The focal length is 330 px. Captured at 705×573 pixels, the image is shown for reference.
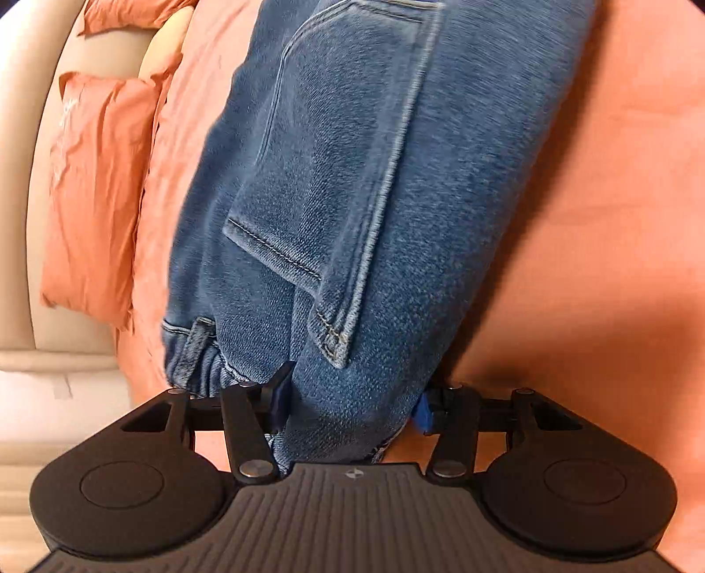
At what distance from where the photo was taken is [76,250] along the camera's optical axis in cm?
58.4

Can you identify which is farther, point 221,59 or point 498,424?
point 221,59

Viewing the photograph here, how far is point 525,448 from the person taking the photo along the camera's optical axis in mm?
60

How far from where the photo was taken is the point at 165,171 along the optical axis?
44.0 cm

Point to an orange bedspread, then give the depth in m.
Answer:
(594, 220), 0.076 m

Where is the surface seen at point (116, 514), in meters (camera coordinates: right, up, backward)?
(-0.042, -0.039, -0.036)

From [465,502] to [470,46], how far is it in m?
0.124

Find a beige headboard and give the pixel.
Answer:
(26, 220)

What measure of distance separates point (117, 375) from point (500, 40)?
1496 millimetres

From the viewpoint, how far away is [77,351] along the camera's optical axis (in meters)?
0.840

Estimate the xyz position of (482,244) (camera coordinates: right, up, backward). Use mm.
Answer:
(38, 14, -90)

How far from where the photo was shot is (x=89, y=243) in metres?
0.586

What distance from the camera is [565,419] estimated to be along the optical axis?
71 mm

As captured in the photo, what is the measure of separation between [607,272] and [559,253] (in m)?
0.017

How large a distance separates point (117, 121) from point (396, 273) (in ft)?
2.526

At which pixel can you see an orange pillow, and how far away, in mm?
(97, 198), 554 mm

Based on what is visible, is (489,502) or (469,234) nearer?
(489,502)

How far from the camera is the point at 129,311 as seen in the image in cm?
69.1

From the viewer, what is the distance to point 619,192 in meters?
0.068

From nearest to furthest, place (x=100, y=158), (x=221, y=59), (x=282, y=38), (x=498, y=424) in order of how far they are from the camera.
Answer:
(x=498, y=424), (x=282, y=38), (x=221, y=59), (x=100, y=158)
